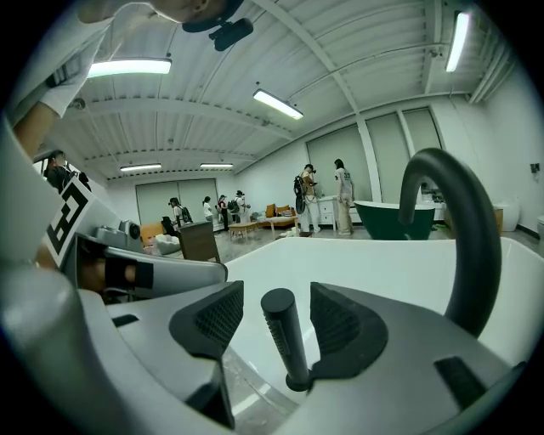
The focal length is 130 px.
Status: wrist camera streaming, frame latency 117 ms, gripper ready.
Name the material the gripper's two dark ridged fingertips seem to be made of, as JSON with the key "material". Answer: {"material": "rubber"}
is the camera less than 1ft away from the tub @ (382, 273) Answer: no
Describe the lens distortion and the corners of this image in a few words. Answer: Strong fisheye distortion, with dark corners
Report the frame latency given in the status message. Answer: 117 ms
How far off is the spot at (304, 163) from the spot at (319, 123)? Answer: roughly 4.1ft
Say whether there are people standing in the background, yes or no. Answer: Yes, several people
